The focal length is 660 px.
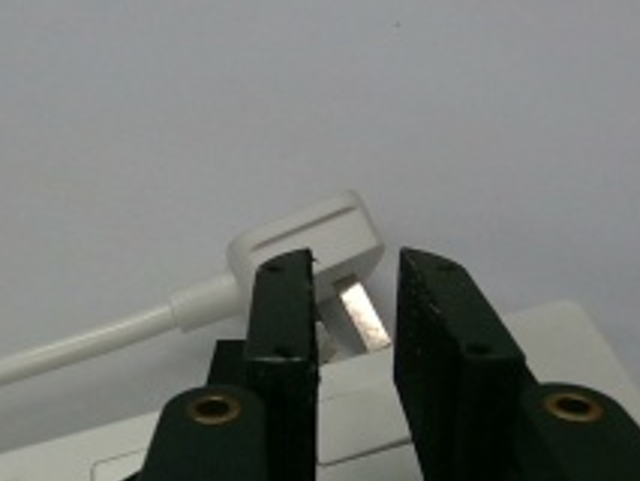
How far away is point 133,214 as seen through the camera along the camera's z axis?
21.6 cm

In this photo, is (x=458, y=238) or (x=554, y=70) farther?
(x=554, y=70)

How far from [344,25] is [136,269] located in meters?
0.15

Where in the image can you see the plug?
(316,238)

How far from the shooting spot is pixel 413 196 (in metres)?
0.20

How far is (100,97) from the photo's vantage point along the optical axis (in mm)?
269

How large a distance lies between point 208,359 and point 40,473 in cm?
5.4

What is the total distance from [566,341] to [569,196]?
74 millimetres

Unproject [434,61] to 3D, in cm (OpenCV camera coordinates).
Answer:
(4.4, -6.9, 25.6)

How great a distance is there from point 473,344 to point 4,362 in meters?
0.12

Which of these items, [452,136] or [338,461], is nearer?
[338,461]

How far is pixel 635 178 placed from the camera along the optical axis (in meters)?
0.20

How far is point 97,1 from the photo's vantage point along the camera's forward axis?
13.10 inches

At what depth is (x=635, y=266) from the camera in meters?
0.18

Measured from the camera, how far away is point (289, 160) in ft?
0.74

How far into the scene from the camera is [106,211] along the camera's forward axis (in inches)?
8.59

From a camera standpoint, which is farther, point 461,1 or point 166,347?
point 461,1

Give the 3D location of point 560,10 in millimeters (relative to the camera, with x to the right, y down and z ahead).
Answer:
(97, -93, 270)
